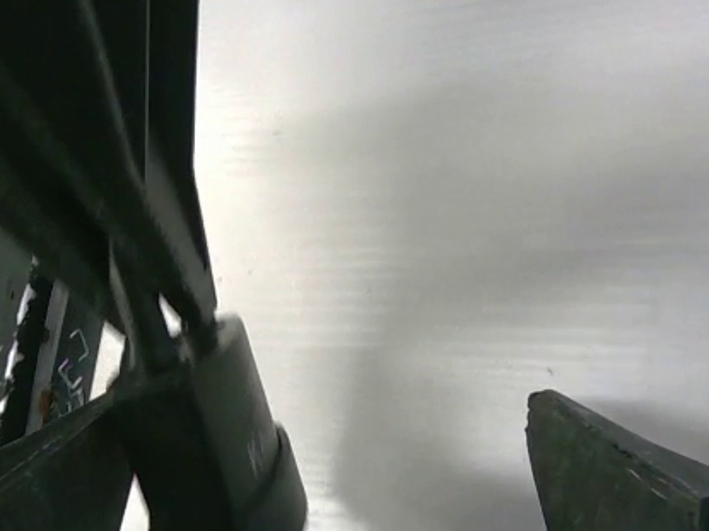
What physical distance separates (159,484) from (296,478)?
0.037 m

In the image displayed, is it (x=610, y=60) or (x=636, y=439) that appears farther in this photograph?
(x=610, y=60)

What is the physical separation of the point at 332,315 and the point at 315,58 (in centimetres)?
9.8

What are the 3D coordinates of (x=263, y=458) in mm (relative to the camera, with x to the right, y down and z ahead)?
(-19, 40, 136)

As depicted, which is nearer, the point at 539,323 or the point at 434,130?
the point at 539,323

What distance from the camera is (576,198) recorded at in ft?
0.642

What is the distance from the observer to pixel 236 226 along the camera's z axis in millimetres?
242

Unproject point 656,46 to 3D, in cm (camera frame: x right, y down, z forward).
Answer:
(8.7, -6.3, 20.0)

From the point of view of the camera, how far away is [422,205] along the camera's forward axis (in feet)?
0.704

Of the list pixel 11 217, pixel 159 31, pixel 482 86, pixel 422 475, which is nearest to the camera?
pixel 11 217

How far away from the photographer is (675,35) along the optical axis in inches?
7.84

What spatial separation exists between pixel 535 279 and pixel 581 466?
0.278ft

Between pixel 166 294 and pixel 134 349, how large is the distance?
0.46 inches

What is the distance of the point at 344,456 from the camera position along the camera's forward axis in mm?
199

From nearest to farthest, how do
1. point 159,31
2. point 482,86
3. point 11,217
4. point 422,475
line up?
1. point 11,217
2. point 159,31
3. point 422,475
4. point 482,86

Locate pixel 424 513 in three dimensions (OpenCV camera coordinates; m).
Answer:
(0.020, 0.070, 0.184)

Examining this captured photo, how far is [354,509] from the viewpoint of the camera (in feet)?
0.632

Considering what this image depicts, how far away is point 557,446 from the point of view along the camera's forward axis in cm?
12.8

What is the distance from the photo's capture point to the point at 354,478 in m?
0.196

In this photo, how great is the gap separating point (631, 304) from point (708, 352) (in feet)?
0.073

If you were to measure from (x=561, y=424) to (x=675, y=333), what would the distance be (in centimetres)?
6.6

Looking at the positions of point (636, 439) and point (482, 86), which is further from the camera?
point (482, 86)

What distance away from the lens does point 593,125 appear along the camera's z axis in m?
0.201
